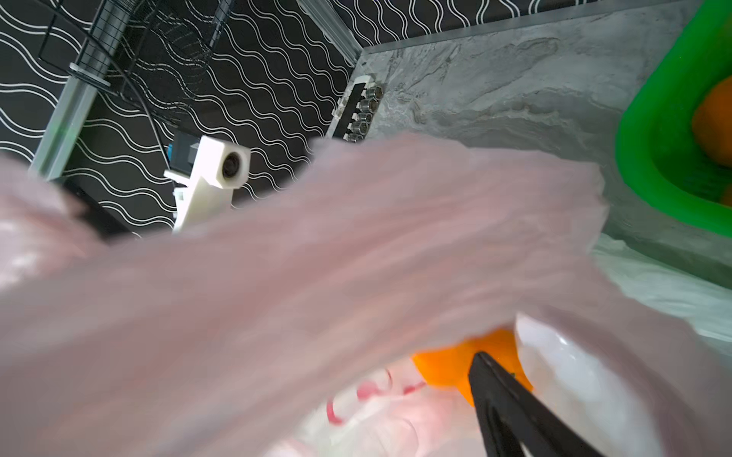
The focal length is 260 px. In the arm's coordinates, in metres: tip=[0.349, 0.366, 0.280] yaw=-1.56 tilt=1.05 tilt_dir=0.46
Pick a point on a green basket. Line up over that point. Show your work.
Green basket: pixel (657, 130)
Going straight down, the gripper lands at: (501, 358)
Gap right in the image ≈ 0.161 m
Gap up in the image ≈ 0.156 m
Image right, in the arm's axes = (cos(yaw), sin(yaw)) = (cos(-1.56), sin(-1.56)) = (0.011, -1.000)
Image up, in the arm's axes = (-sin(yaw), cos(yaw)) = (1.000, 0.011)
Move = gap right * image right + gap up * image up = 0.161 * (0.011, -1.000) + 0.156 * (1.000, 0.011) = (0.158, -0.159) m
Target = tip + move = (0.349, 0.366) + (0.158, -0.159) = (0.507, 0.207) m
Distance to move = sqrt(0.158^2 + (-0.159)^2) = 0.224 m
Lined up already (within 0.02 m)? 0.224 >= 0.02, so no
